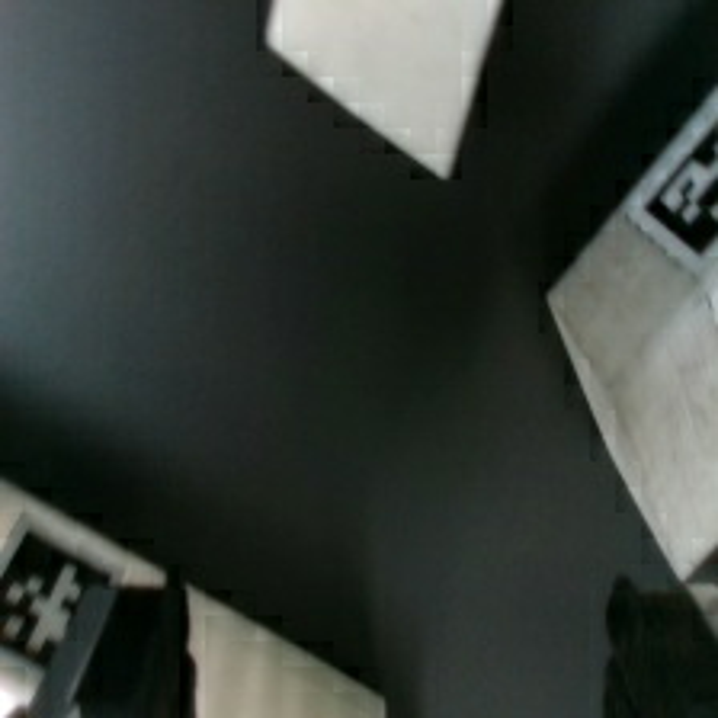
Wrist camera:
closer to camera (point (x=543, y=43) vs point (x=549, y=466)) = point (x=543, y=43)
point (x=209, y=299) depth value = 11 centimetres
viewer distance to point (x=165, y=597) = 8 centimetres
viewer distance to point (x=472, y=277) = 12 centimetres
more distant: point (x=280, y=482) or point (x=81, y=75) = point (x=280, y=482)
